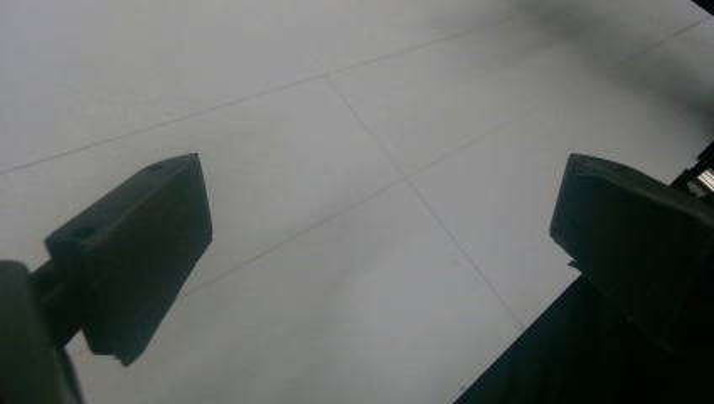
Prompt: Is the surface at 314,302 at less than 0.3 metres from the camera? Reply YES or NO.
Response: YES

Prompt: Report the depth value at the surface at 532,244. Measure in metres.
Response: That's 0.227 metres.

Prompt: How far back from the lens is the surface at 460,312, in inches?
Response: The surface at 460,312 sits about 7.6 inches away.

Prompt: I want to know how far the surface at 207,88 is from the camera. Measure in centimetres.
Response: 22.0 centimetres or so.

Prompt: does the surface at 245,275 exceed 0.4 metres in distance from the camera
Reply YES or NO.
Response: NO

